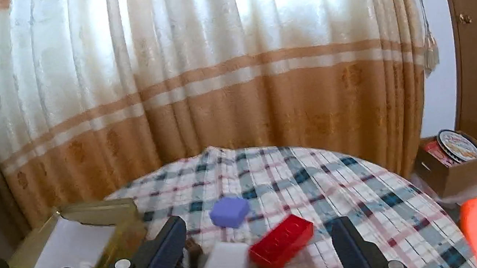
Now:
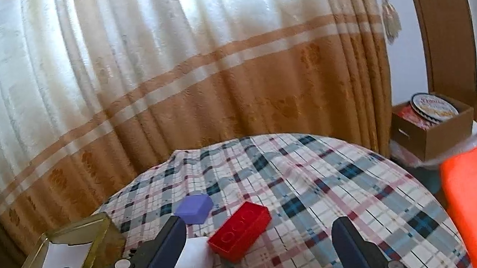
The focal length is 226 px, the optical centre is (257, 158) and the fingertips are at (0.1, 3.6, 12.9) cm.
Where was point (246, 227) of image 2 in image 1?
[290, 239]
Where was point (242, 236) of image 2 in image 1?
[287, 248]
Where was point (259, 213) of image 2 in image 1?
[304, 228]
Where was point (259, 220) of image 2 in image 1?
[304, 234]
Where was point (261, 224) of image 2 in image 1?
[304, 239]
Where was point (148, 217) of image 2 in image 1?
[176, 211]
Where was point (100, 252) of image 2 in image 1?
[122, 239]
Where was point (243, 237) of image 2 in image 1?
[287, 249]
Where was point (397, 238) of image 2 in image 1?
out of view
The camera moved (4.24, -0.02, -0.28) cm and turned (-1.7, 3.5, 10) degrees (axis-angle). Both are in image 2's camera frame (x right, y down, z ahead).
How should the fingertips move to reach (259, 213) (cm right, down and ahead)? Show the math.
In image 1: (304, 228)
Lens distortion: too large to triangulate
Depth by eye ≈ 21.9 cm
Right of the camera ≈ 0.1 cm
Down from the camera ≈ 5.5 cm
Offset = (right, down, depth) - fingertips = (0.1, 5.5, 21.9) - (0.1, 3.6, 12.9) = (0.0, 1.9, 9.0) cm
Between the fingers? no
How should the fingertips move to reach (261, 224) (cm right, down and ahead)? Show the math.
In image 1: (304, 239)
Lens distortion: too large to triangulate
Depth by eye ≈ 21.8 cm
Right of the camera ≈ 0.3 cm
Down from the camera ≈ 6.6 cm
Offset = (right, down, depth) - fingertips = (0.3, 6.6, 21.8) - (0.1, 3.6, 12.9) = (0.2, 3.0, 8.9) cm
Between the fingers? no
